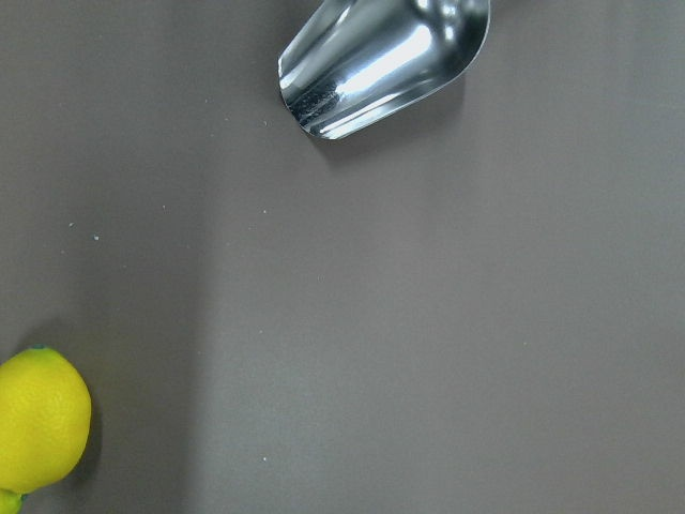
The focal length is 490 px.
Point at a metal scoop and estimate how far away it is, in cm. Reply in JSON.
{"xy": [375, 63], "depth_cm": 33.4}
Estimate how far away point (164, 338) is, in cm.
35.4
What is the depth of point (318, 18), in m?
0.325
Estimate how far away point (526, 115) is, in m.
0.367
